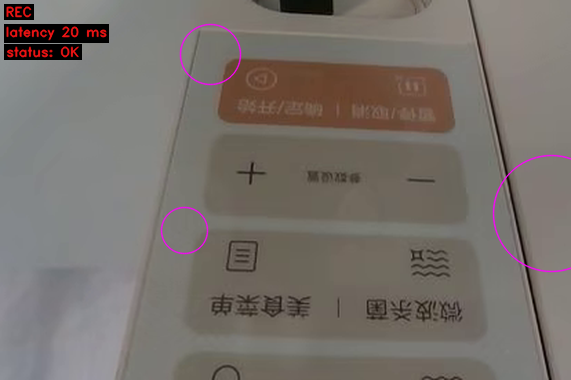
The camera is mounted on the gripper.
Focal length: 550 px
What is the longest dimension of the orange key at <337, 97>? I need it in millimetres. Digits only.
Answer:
58
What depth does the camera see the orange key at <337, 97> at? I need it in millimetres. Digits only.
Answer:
138
